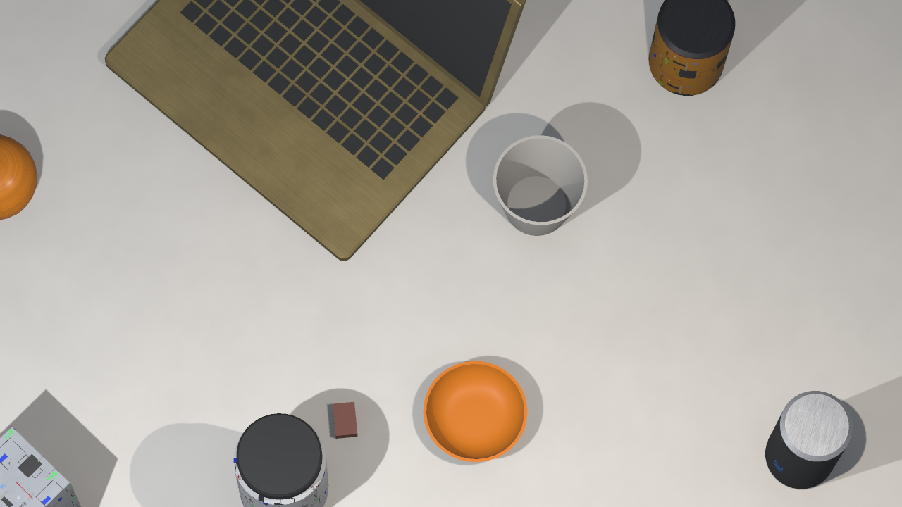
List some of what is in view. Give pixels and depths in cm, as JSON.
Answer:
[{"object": "bowl", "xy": [475, 411], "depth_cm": 288.1}, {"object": "can", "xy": [808, 439], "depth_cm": 275.8}]

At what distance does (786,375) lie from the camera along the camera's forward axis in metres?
2.901

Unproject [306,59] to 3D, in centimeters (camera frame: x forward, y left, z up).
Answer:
(297.2, 14.0, 18.9)

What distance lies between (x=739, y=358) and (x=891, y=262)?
0.178 m

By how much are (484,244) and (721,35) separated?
303 millimetres

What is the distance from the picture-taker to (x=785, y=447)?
9.081 feet

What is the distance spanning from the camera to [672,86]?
2962 mm

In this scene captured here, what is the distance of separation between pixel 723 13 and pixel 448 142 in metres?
0.293

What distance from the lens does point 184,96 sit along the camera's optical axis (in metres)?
2.959

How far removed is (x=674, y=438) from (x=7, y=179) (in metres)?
0.674

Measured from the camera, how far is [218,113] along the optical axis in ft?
9.694

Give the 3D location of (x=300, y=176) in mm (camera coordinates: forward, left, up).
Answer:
(2938, 145, 74)

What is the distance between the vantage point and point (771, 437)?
283.2 centimetres

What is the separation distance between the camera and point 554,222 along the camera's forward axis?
286.1 centimetres

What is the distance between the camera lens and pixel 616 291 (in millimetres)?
2923
